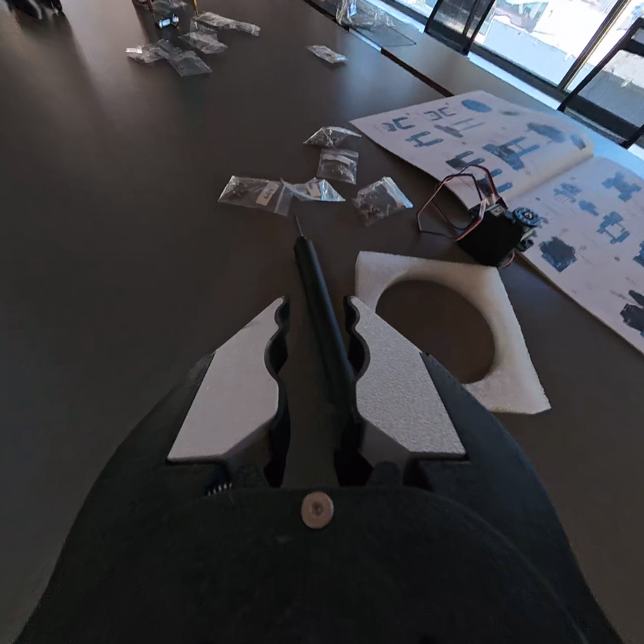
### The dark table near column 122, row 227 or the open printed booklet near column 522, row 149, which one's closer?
dark table

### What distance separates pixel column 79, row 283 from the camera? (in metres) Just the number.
0.182

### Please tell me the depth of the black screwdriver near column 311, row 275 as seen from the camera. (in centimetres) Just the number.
19.5

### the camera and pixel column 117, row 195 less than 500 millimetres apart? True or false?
True.

